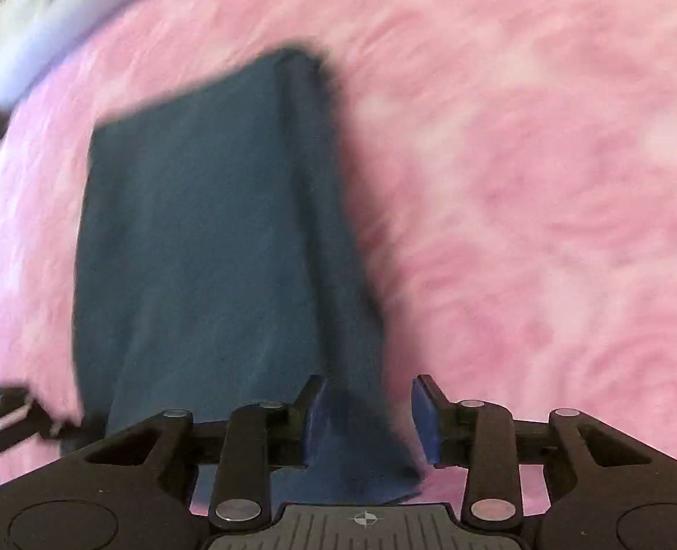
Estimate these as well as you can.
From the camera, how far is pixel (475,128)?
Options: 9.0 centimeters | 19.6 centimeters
19.6 centimeters
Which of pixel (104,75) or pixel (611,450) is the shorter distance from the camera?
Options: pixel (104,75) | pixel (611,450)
pixel (611,450)
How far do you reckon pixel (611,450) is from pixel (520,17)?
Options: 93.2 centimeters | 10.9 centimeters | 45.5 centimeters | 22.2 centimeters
22.2 centimeters
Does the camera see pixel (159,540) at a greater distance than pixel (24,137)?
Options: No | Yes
No
